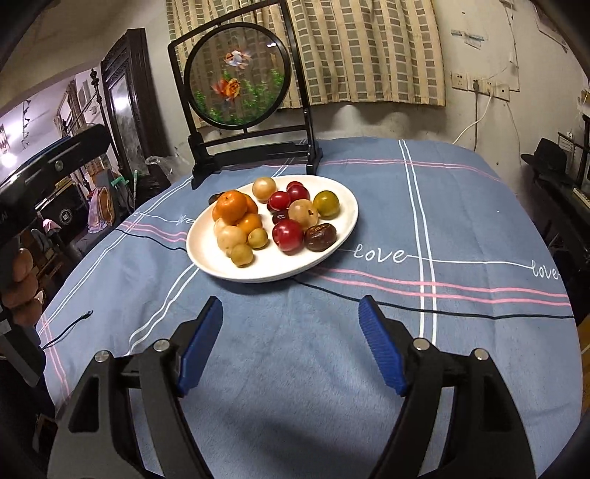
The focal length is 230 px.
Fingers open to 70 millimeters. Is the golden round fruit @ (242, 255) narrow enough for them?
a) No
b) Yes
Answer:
b
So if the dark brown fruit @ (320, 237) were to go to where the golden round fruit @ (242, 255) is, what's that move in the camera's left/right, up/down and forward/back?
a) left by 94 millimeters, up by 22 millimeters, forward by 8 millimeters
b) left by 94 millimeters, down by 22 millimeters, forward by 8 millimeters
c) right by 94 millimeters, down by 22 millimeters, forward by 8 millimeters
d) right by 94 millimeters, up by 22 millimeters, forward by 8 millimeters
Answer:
b
